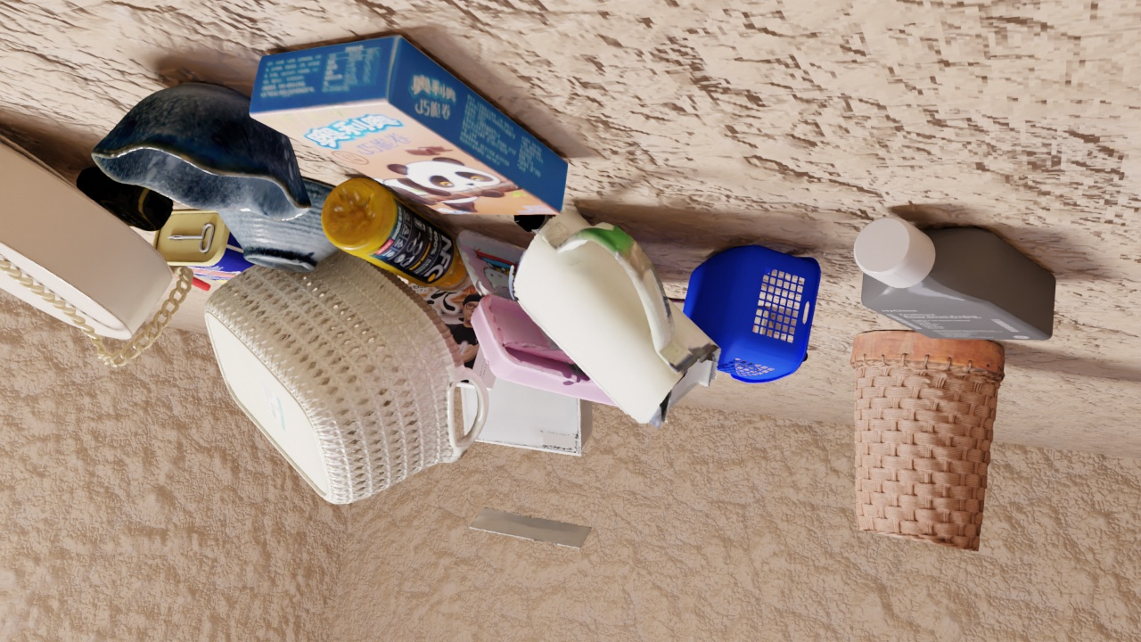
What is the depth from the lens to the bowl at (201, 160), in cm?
45.2
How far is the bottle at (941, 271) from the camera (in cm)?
52.2
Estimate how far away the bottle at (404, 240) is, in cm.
64.8
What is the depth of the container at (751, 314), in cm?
61.0
